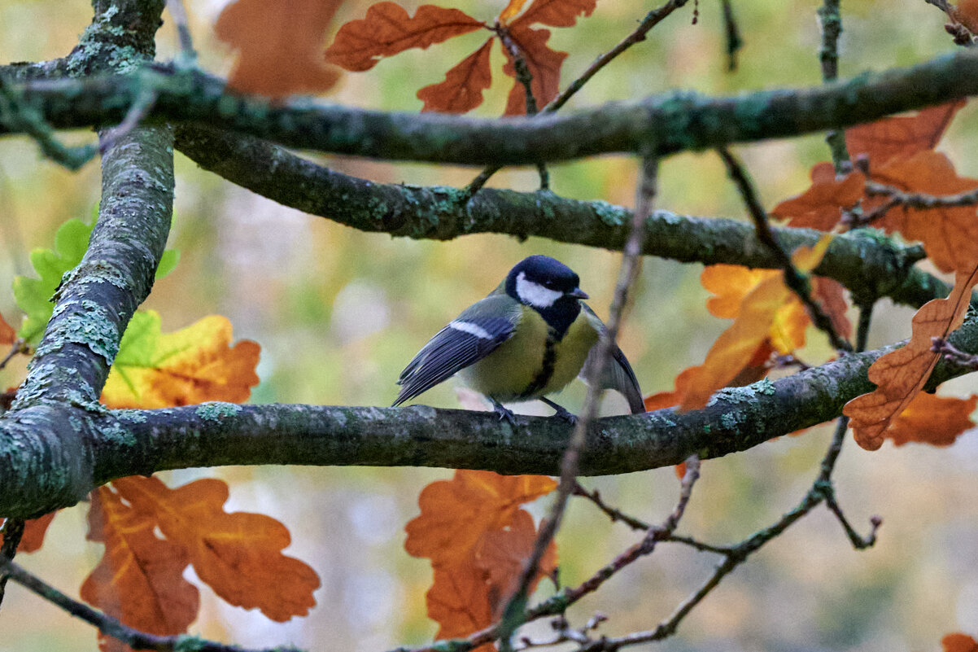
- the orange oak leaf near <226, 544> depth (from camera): 18.8 in.
